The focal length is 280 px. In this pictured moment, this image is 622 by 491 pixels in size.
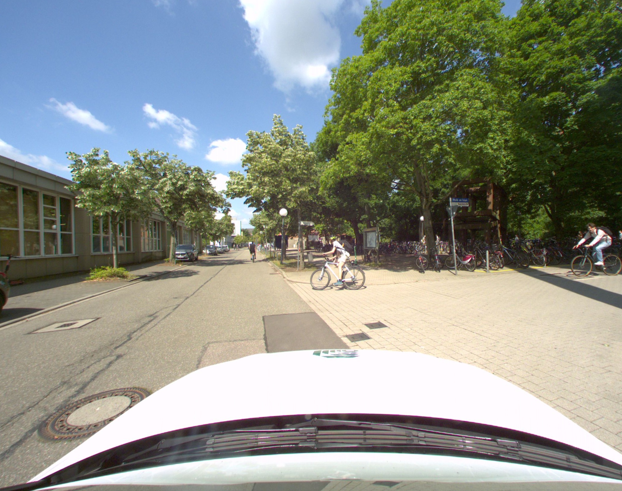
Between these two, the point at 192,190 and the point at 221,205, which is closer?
the point at 192,190

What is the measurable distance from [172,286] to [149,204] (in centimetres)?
424

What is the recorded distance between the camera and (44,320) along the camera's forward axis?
657cm

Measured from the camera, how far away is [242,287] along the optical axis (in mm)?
10183

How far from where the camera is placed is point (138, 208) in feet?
41.9

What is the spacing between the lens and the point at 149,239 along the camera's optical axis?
2789cm

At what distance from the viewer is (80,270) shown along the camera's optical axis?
648 inches

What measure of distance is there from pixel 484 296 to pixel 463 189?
12.8 meters

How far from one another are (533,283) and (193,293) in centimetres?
1035

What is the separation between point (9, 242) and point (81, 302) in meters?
6.88

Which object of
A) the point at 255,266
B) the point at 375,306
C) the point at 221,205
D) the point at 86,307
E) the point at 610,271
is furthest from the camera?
the point at 221,205

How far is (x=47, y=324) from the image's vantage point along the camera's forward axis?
20.1ft

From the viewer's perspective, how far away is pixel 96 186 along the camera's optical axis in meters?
12.4

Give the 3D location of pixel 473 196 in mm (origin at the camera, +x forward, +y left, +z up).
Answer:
(18670, -11458, 3372)

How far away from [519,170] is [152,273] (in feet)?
64.6

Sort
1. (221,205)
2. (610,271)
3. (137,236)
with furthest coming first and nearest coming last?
(137,236), (221,205), (610,271)

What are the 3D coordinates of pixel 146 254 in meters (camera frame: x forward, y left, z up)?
(26.75, 14.89, -0.77)

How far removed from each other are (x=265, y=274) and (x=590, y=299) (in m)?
12.3

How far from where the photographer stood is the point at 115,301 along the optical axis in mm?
8455

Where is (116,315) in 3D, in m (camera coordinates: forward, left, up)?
(6.58, 4.29, -1.54)

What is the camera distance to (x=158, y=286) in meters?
11.2

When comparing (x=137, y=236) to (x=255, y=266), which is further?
(x=137, y=236)

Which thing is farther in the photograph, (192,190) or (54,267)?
(192,190)
